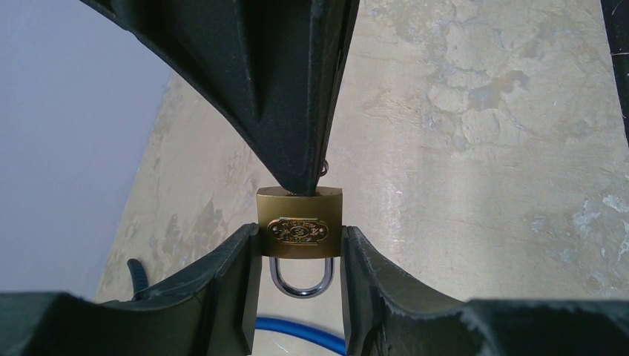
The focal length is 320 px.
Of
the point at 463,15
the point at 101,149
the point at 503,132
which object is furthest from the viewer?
the point at 101,149

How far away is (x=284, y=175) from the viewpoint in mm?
126

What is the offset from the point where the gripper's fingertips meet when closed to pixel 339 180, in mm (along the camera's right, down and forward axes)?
(29, -24, 186)

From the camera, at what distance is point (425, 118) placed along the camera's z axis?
0.30 meters

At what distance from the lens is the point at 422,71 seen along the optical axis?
0.32 m

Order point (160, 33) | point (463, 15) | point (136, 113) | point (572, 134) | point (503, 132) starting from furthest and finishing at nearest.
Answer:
point (136, 113) → point (463, 15) → point (503, 132) → point (572, 134) → point (160, 33)

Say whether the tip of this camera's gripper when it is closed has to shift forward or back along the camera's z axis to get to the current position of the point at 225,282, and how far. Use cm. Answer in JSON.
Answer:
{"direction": "back", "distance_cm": 6.5}

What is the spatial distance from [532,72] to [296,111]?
9.89 inches

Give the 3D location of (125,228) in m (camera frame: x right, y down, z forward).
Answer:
(-0.350, 0.085, 0.570)

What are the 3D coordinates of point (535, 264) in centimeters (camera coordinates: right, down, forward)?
(14.7, 5.7, 21.5)

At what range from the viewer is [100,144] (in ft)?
1.91

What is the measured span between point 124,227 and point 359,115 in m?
0.48

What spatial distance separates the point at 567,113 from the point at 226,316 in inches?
10.80

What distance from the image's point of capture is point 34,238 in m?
0.50

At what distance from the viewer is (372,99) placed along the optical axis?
34.7cm

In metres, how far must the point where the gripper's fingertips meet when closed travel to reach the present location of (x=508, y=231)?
0.17

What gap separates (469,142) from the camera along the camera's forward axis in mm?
270

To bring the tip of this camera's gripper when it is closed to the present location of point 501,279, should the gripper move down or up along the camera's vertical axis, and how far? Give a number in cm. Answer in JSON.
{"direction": "down", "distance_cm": 4.6}

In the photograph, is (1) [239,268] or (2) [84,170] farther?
(2) [84,170]

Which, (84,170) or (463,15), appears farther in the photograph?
(84,170)

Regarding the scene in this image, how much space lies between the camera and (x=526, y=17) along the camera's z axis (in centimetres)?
28.0

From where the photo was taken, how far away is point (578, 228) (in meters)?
0.21

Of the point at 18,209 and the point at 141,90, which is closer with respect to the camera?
the point at 18,209

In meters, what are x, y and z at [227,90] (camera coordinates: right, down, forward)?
(-0.031, -0.031, 0.107)

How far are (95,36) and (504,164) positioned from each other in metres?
0.71

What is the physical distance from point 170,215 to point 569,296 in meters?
0.49

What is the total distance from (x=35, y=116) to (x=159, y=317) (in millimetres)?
651
